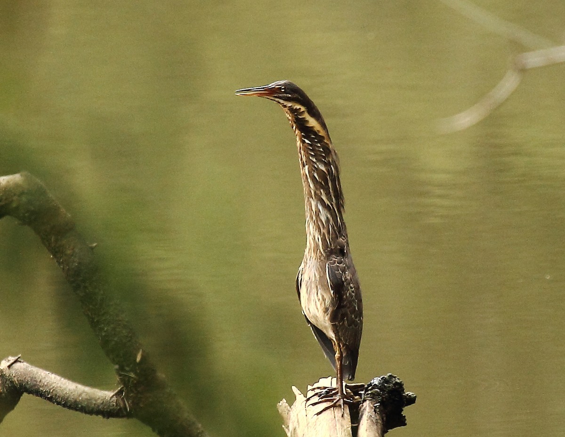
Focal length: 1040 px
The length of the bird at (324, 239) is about 0.55 metres.
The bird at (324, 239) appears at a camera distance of 1.77 metres.
